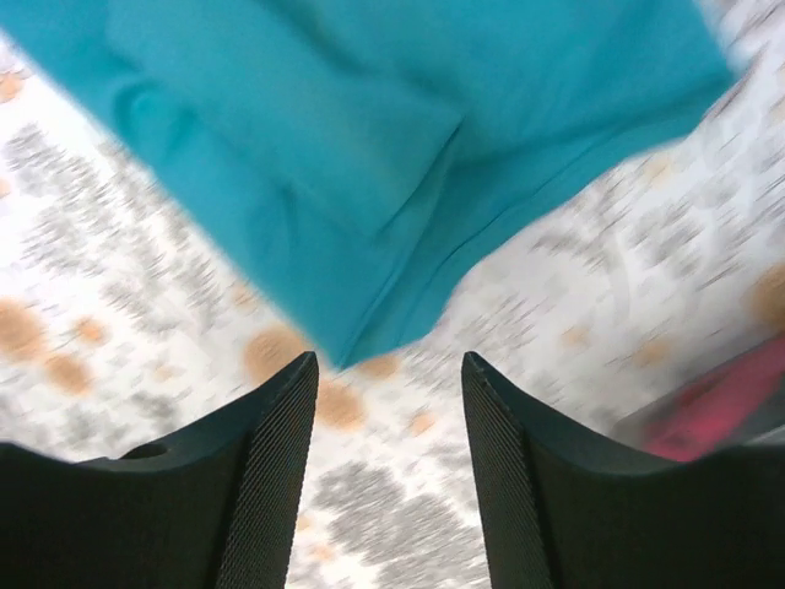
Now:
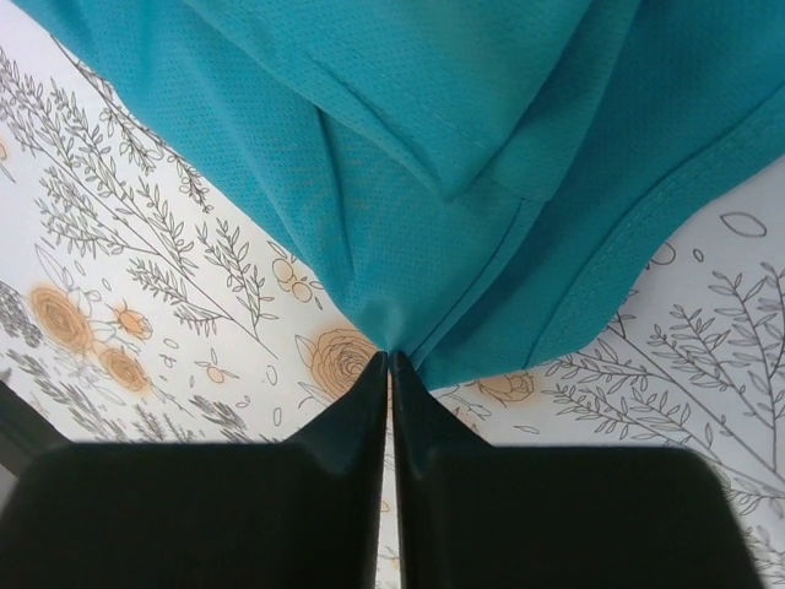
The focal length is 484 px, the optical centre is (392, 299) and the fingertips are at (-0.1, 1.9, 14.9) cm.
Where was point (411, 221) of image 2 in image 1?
[342, 260]
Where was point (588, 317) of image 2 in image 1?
[427, 318]
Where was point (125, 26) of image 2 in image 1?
[165, 137]
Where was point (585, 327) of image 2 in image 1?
[424, 326]
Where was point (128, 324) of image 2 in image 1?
[85, 333]
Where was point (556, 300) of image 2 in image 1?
[410, 310]
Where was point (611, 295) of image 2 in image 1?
[438, 305]
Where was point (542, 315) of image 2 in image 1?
[401, 320]
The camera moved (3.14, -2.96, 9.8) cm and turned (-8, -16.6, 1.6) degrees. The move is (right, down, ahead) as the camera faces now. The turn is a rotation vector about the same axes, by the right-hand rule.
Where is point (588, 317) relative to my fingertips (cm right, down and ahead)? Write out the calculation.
In image 1: (427, 318)
Lens distortion: small
With the camera's turn undone = (427, 318) rotated by (8, 16.6, -1.6) degrees = (576, 246)
Parallax in y = 246 − 317 = -71 px
Pixels from centre = 246 − 299 = -53 px
Depth = (focal length × move down − pixels from centre × move ahead) ÷ parallax = (484 × (-2.96) − (-53) × 9.8) ÷ (-71) = (-1432.64 − (-519.4)) ÷ (-71) = -913.24 ÷ (-71) = 12.9 cm
Right of the camera = (x − centre x) × depth ÷ focal length = (588 − 392) × 12.9 ÷ 484 = 5.2 cm
Down from the camera = (y − centre y) × depth ÷ focal length = (317 − 299) × 12.9 ÷ 484 = 0.5 cm
Offset = (right, down, depth) − fingertips = (5.2, 0.5, 12.9) − (-0.1, 1.9, 14.9) = (5.3, -1.4, -2.0) cm
Between the fingers? no
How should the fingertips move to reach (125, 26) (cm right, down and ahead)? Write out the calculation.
In image 1: (165, 137)
Lens distortion: small
With the camera's turn undone = (165, 137) rotated by (8, 16.6, -1.6) degrees = (307, 80)
Parallax in x = 307 − 125 = 182 px
Pixels from centre = 307 − 392 = -85 px
Depth = (focal length × move right − pixels from centre × move ahead) ÷ parallax = (484 × 3.14 − (-85) × 9.8) ÷ 182 = (1519.76 − (-833)) ÷ 182 = 2352.76 ÷ 182 = 12.9 cm
Right of the camera = (x − centre x) × depth ÷ focal length = (125 − 392) × 12.9 ÷ 484 = -7.1 cm
Down from the camera = (y − centre y) × depth ÷ focal length = (26 − 299) × 12.9 ÷ 484 = -7.3 cm
Offset = (right, down, depth) − fingertips = (-7.1, -7.3, 12.9) − (-0.1, 1.9, 14.9) = (-7.0, -9.2, -2.0) cm
Between the fingers? no
